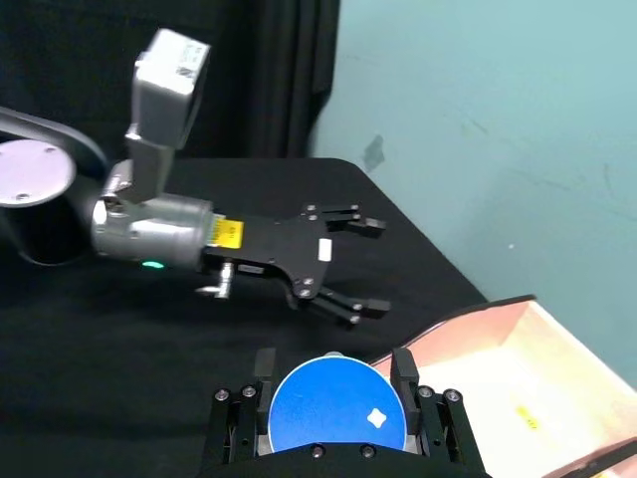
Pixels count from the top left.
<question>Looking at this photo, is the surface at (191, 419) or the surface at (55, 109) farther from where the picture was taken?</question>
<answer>The surface at (55, 109) is the more distant one.</answer>
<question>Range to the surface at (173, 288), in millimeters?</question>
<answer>The camera is 440 mm from the surface at (173, 288).</answer>
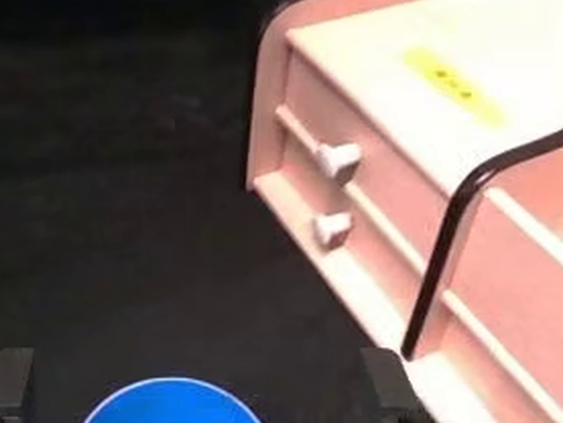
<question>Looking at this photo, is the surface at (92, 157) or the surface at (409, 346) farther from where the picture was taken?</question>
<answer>The surface at (92, 157) is the more distant one.</answer>
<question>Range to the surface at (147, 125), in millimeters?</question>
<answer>The camera is 398 mm from the surface at (147, 125).</answer>
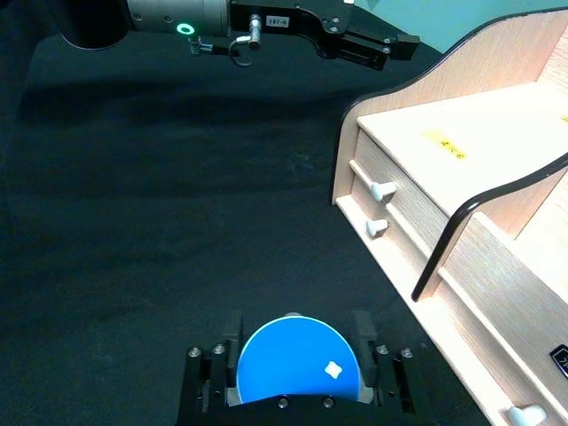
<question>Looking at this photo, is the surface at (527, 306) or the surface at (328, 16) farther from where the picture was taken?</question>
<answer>The surface at (328, 16) is the more distant one.</answer>
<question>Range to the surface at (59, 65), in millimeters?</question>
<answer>The camera is 500 mm from the surface at (59, 65).</answer>
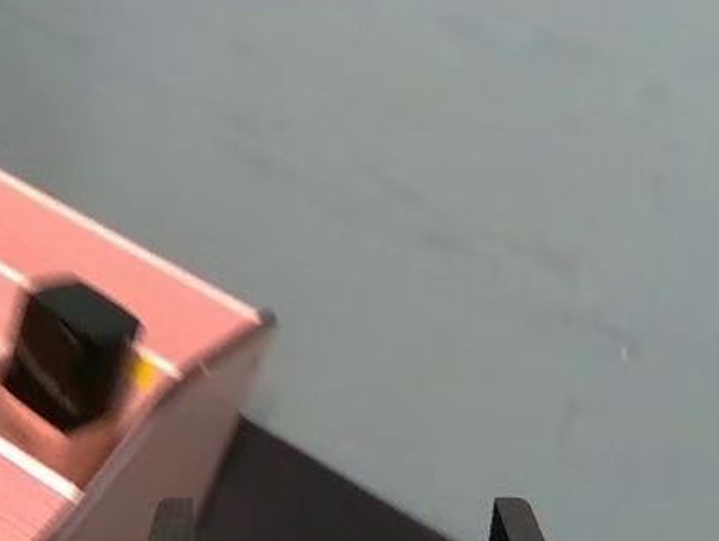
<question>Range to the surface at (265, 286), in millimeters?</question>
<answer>The camera is 477 mm from the surface at (265, 286).</answer>
